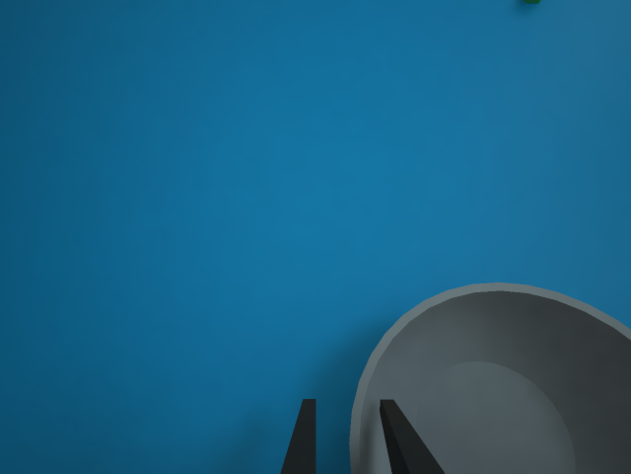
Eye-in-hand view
As seen in the photo, which lies farther from the camera: the bowl near x=502, y=384 or the surface at x=585, y=46?
surface at x=585, y=46
How far away from the viewer does the surface at x=48, y=100 sit in mm? Digits only.
251
So is the surface at x=437, y=424 further from the camera than 200 mm, would you say? Return a boolean.
false
